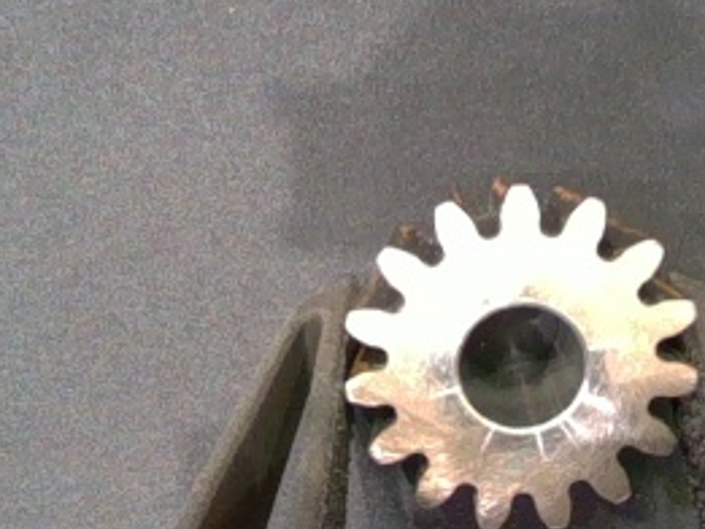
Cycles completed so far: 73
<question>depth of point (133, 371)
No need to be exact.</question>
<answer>13 cm</answer>
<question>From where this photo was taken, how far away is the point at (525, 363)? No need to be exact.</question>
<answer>11 cm</answer>
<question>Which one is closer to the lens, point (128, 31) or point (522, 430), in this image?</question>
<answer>point (522, 430)</answer>
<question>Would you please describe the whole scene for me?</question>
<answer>A shiny metal gear with rounded teeth and a round central hole sits at the lower right, close to the camera. Dark gripper fingers are visible around it at the bottom of the view. The background is a plain grey surface with a darker shadowed area towards the right.</answer>
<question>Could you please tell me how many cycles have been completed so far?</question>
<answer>73 cycles</answer>
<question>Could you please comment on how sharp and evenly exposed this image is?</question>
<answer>The image is grainy and somewhat soft, with an overexposed bright area on the upper part of the metal.</answer>
